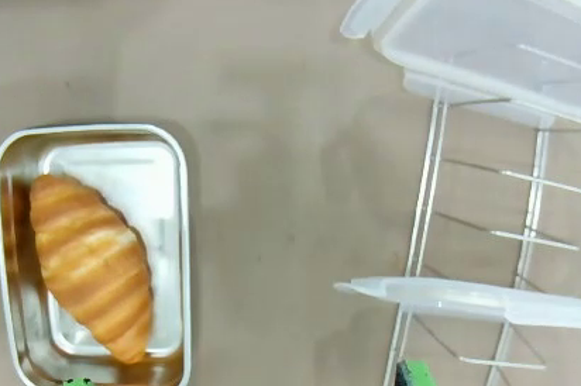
- Looking at the golden croissant near (92, 257), how wide is it?
- 68 millimetres
- So how long's the golden croissant near (92, 257)?
- 124 millimetres
- what depth is the lid near (481, 27) at
- 225 millimetres
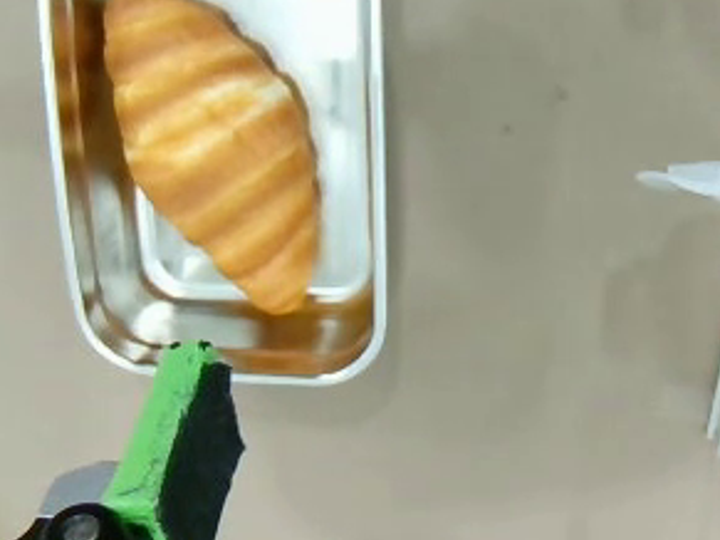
- what depth is the golden croissant near (214, 127) at
- 326 millimetres
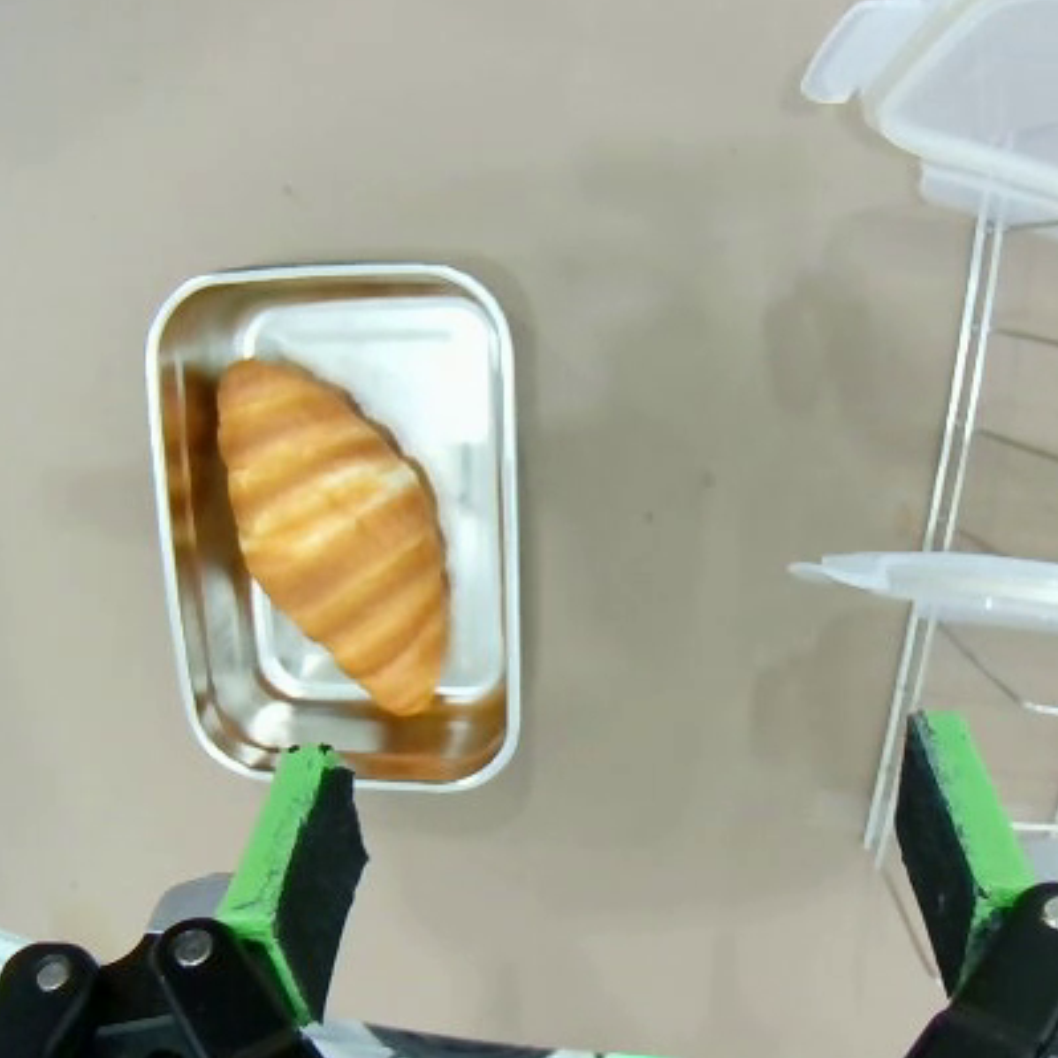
- what depth is the golden croissant near (335, 515) at
- 326 millimetres
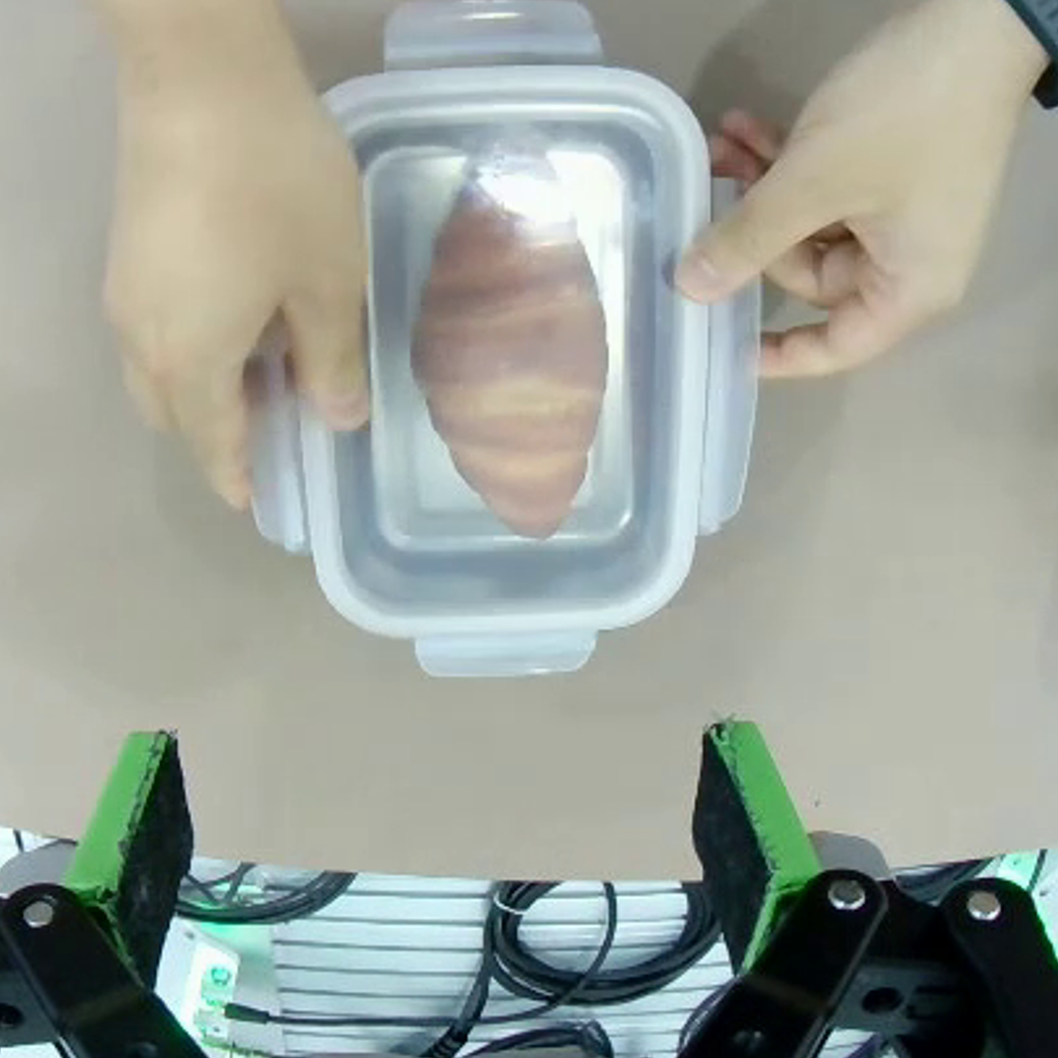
- what depth is the croissant near (510, 340) at
- 311 millimetres
